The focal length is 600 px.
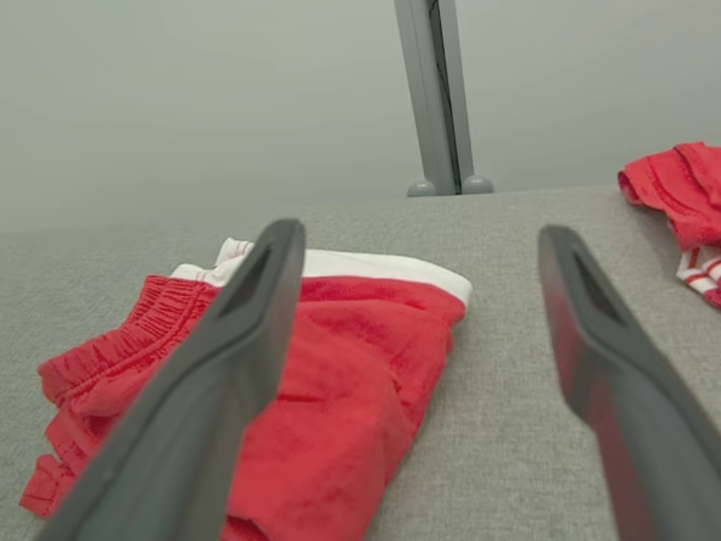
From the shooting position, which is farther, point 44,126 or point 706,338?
point 44,126

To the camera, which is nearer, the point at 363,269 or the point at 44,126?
the point at 363,269

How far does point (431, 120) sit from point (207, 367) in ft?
2.18

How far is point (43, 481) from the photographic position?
257mm

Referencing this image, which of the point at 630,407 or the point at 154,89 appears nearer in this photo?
the point at 630,407

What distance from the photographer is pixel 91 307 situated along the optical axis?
0.40 m

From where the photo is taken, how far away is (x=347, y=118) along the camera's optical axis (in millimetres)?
728

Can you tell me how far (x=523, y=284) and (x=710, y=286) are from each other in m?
0.09

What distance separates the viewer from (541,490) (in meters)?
0.22

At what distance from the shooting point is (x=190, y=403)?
0.07 metres

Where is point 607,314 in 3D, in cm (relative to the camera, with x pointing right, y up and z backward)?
(3.5, -0.6, -8.3)

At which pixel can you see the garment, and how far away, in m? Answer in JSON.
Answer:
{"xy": [346, 397], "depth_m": 0.224}

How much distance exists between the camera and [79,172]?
2.885ft

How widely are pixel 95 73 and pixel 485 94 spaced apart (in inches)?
19.62

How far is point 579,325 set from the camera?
0.268ft

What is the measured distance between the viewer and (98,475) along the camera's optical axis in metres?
0.07

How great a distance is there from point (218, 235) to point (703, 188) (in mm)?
335

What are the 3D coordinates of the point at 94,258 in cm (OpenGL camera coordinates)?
(-19.6, 1.0, -46.7)
